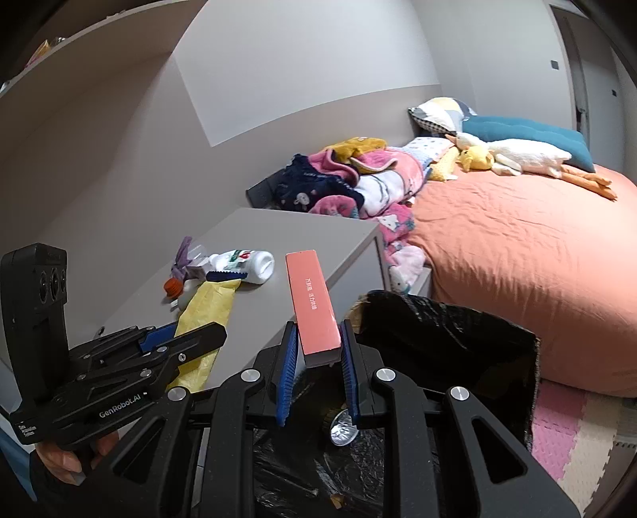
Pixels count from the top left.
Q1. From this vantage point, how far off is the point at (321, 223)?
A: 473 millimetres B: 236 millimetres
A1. A

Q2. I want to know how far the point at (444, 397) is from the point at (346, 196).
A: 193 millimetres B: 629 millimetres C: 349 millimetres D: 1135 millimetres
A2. B

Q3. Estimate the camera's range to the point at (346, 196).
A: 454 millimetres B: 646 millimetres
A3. B

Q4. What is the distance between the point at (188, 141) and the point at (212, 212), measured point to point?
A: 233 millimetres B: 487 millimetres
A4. A

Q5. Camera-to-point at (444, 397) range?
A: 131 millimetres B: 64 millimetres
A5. B

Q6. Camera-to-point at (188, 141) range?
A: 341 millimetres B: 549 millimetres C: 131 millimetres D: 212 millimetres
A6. B

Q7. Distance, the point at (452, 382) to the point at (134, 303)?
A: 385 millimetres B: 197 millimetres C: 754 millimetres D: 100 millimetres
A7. C

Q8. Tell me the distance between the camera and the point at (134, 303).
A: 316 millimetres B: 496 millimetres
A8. B

